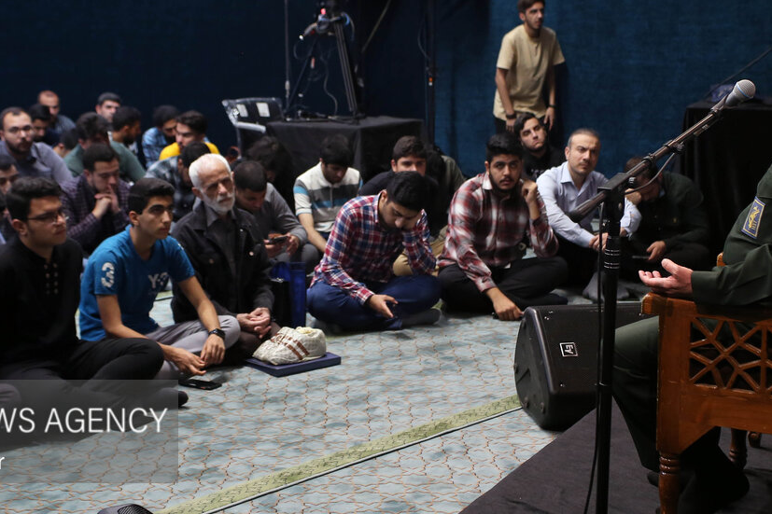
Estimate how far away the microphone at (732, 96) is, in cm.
210.5
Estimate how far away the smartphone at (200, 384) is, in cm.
400.8
